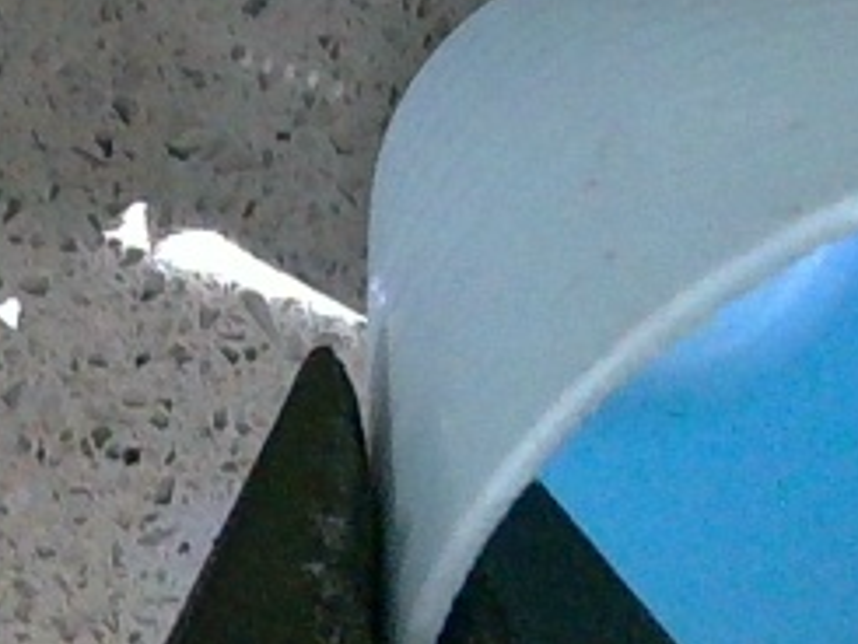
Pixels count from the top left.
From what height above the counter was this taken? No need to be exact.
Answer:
6 in.
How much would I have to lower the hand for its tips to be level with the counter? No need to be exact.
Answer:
2 in.
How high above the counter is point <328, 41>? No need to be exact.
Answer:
0 in.
